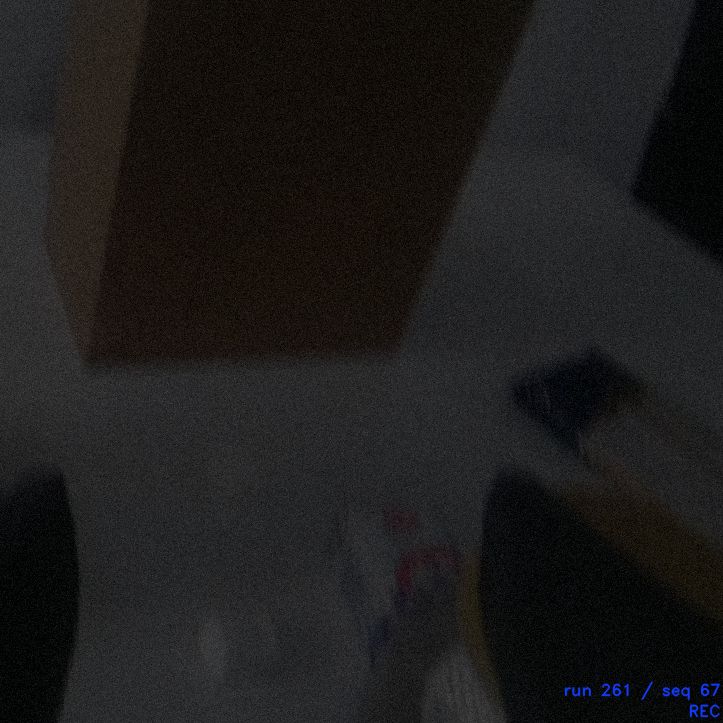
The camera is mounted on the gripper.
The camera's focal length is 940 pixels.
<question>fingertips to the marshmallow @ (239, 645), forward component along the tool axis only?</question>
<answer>211 mm</answer>
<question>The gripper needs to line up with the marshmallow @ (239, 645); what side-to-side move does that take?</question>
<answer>Left by 14 mm</answer>
